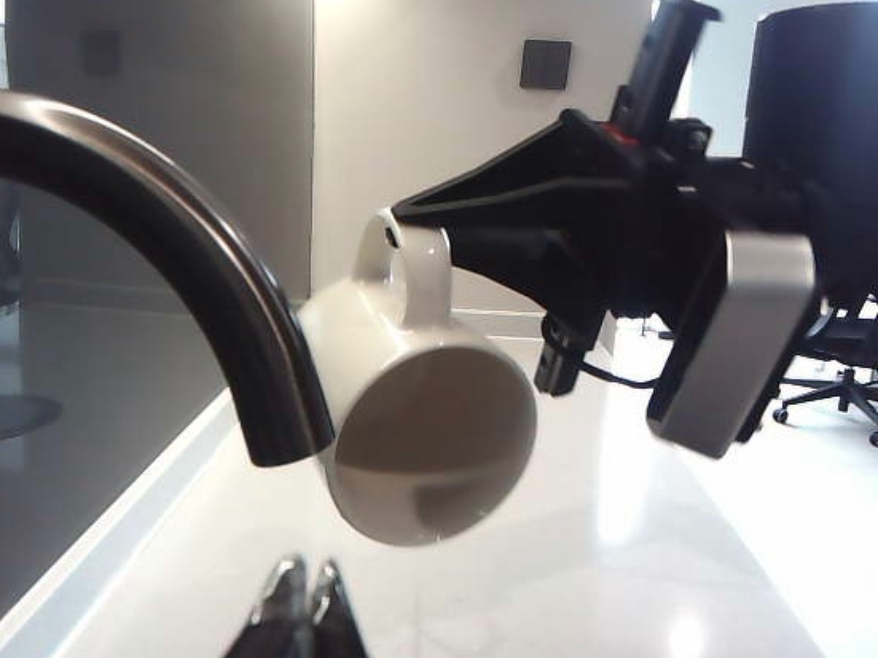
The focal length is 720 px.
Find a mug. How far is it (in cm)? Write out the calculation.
Location: (429, 405)
Opposite edges: (341, 283), (476, 520)
Span in the image = sqrt((476 - 341)^2 + (520 - 283)^2) = 273 px
Physical span ≈ 11.8 cm
Distance from the camera = focal length * physical span / span in the image = 720 * 11.8 / 273 = 31.1 cm
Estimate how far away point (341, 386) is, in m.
0.273
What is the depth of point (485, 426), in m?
0.311
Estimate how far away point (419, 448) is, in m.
0.315
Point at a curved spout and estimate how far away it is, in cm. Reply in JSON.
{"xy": [47, 145], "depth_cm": 17.4}
